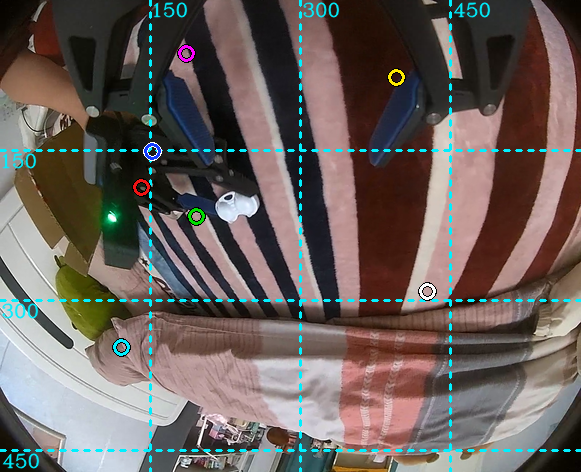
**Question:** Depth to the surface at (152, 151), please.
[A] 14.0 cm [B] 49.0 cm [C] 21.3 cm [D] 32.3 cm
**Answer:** [A]

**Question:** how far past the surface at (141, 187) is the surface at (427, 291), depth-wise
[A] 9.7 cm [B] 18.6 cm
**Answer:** [A]

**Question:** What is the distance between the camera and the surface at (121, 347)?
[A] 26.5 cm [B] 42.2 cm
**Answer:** [B]

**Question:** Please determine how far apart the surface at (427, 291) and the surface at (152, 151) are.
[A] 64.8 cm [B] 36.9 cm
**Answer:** [B]

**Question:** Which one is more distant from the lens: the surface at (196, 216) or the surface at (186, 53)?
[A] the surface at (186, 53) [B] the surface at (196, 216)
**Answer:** [B]

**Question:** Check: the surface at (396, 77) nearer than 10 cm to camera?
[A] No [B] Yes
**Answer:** [A]

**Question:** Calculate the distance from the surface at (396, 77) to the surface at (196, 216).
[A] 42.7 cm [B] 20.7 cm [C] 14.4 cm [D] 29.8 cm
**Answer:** [D]

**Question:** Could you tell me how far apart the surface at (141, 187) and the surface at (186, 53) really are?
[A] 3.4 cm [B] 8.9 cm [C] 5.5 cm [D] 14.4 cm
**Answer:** [D]

